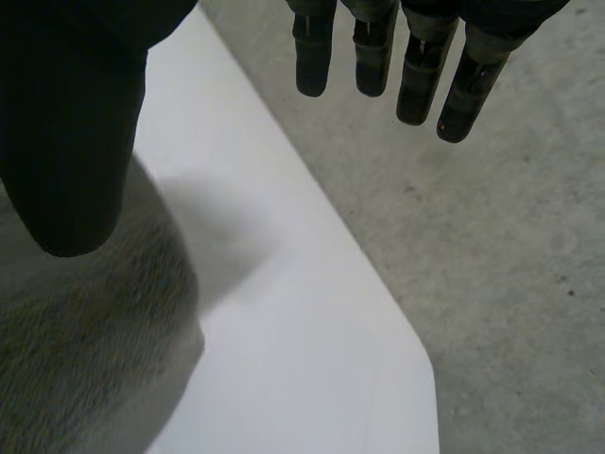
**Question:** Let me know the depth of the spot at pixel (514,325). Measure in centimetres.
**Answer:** about 52.4 centimetres

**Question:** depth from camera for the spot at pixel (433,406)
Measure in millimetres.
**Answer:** about 464 millimetres

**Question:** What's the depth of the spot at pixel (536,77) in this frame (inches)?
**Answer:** about 17.5 inches

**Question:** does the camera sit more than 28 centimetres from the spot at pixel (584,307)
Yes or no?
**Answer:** yes

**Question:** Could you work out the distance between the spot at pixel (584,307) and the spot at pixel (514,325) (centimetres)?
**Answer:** about 8.8 centimetres

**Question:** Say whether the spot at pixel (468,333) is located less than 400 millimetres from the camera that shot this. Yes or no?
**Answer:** no

